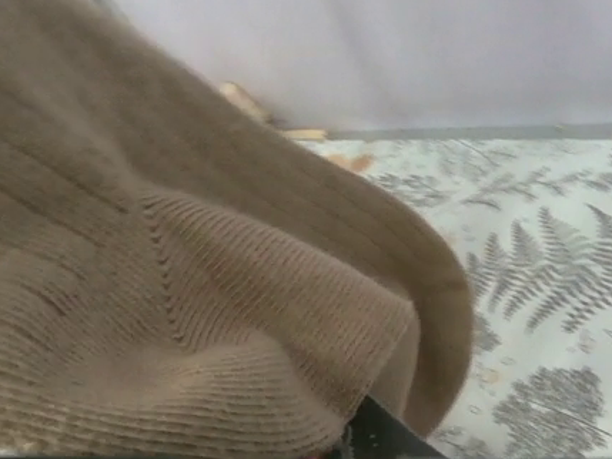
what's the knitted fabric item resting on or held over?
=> It's over a sheet or cloth printed with ferns and other plants.
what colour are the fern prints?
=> grey
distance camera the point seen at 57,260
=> Somewhere near 9.5 cm.
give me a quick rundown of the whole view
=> A ribbed knit fabric item fills much of the left side, very close to the camera. Behind it is a pale surface printed with grey ferns and leaves, with a plain pale backdrop along the top. A bit of something dark shows at the bottom edge.
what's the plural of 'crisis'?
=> crises
